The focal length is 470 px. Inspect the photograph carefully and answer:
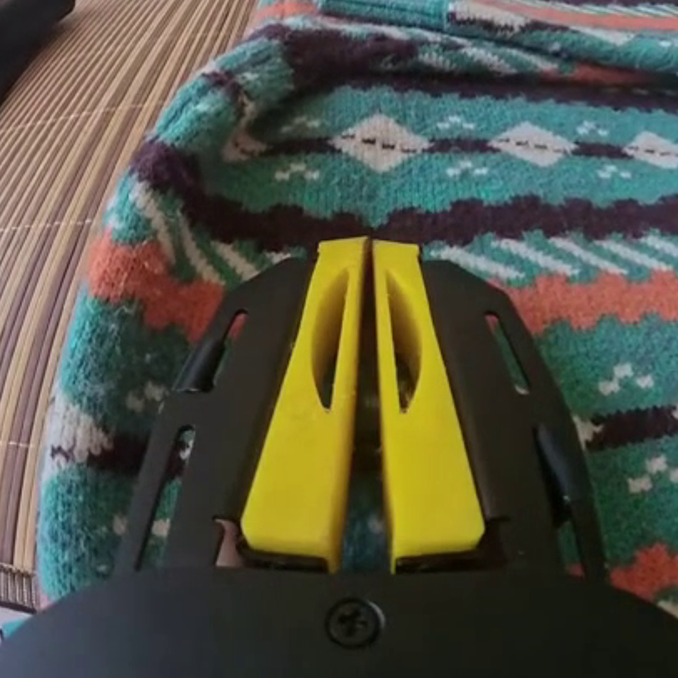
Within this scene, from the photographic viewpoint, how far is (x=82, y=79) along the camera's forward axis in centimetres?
31.0

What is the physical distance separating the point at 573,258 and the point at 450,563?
0.171m

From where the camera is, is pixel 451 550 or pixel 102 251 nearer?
pixel 451 550

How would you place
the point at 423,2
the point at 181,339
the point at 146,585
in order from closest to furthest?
the point at 146,585
the point at 181,339
the point at 423,2

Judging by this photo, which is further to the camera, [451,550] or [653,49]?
[653,49]

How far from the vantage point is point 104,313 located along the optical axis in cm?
15.7

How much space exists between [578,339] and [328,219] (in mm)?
122

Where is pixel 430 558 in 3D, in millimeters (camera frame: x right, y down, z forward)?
(13, 33, 66)

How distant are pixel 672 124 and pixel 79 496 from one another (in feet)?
1.250

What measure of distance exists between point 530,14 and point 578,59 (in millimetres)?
47

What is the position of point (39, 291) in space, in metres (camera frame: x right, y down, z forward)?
(-0.147, -0.018, 0.205)

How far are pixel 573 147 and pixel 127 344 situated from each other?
0.814 feet

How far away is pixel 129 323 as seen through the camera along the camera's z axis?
6.37 inches

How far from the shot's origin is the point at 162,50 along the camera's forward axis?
320mm

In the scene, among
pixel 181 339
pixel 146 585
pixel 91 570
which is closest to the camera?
pixel 146 585

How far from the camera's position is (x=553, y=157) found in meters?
0.228

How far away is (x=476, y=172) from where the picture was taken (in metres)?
0.222

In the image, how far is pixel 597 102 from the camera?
0.256 meters

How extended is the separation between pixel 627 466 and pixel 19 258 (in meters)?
0.292

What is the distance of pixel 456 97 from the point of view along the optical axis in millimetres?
254

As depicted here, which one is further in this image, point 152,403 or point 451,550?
point 152,403

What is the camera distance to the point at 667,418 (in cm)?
15.4

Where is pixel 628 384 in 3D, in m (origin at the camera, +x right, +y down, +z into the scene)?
(0.112, 0.022, 0.164)
